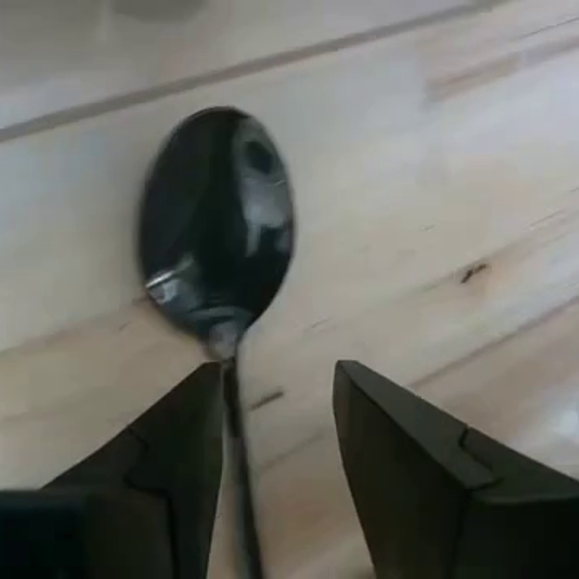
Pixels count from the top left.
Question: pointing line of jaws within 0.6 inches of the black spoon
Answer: no

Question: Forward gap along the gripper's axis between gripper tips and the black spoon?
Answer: roughly 0.6 inches

